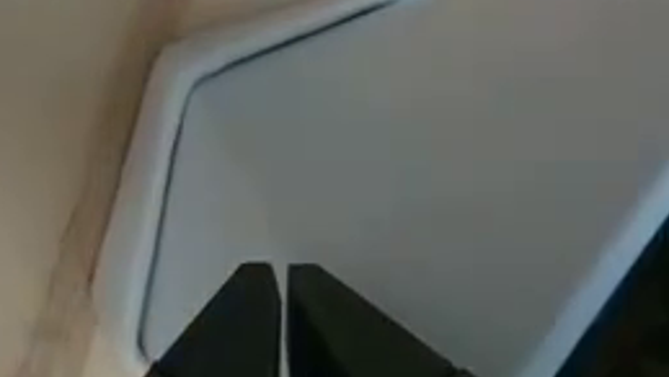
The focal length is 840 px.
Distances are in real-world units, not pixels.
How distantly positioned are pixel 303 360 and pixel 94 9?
12.7 cm

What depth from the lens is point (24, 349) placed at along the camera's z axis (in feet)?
0.659

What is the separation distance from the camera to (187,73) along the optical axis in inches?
7.15

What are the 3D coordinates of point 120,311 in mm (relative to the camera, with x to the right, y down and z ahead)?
(-50, 28, 190)

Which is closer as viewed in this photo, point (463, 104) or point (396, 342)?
point (396, 342)

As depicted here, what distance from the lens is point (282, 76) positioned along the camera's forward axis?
16.7cm

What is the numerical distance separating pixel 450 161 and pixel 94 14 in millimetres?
110

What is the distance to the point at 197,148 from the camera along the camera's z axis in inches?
6.75

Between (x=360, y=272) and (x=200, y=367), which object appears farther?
(x=360, y=272)

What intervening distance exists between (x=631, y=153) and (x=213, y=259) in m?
0.077

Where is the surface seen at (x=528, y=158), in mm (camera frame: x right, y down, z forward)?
(23, -4, 106)

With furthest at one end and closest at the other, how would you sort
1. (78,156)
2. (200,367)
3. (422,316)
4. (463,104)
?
(78,156), (463,104), (422,316), (200,367)

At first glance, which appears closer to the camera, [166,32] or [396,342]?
[396,342]

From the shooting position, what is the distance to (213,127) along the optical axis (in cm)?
16.9

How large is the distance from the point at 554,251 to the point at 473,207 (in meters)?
0.014

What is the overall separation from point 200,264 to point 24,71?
0.219ft

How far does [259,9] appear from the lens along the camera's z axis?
0.216 meters

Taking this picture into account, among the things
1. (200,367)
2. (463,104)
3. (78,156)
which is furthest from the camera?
(78,156)

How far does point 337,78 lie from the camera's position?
0.498 feet

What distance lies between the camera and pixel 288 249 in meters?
0.126

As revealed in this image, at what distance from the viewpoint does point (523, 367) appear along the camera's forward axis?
0.085 meters

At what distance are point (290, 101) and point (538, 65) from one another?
2.07 inches

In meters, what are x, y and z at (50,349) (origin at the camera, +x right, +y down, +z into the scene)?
(-0.071, 0.040, 0.205)
